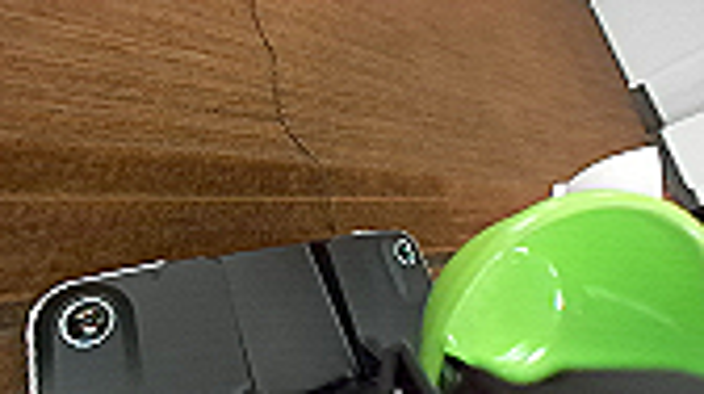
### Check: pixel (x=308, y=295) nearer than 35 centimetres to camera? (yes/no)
no

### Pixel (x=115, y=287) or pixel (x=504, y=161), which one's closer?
pixel (x=115, y=287)

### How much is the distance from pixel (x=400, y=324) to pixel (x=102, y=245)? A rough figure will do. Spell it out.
fifty-nine centimetres

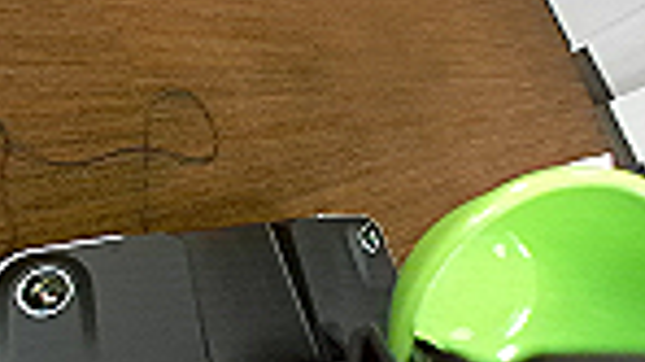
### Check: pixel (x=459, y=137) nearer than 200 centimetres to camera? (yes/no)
yes

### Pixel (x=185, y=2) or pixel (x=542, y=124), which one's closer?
pixel (x=185, y=2)

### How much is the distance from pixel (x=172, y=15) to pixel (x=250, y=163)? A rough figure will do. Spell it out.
forty-four centimetres

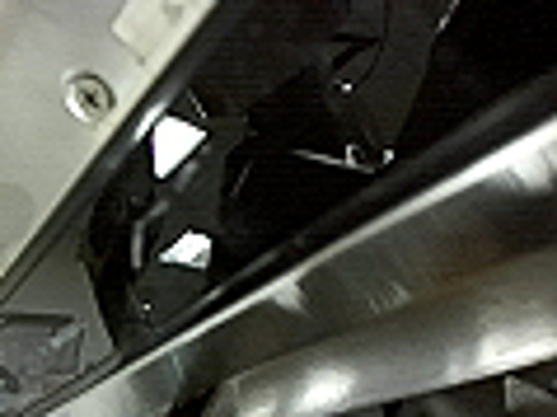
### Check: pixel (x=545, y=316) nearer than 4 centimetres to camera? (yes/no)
no

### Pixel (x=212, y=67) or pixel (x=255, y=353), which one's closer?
pixel (x=212, y=67)

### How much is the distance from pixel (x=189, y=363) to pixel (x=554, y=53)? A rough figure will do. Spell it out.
fifteen centimetres

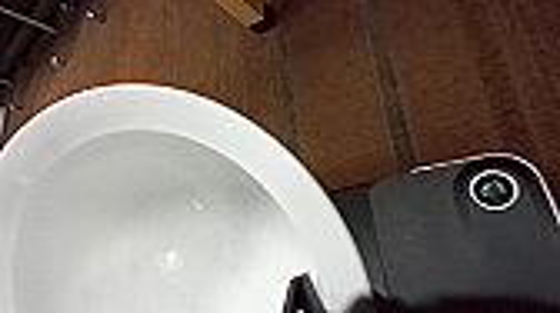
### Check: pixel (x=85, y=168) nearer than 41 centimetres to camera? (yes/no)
yes

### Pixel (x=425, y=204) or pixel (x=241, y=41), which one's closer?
pixel (x=425, y=204)

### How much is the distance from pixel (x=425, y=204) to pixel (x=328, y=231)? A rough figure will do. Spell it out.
thirty-eight centimetres

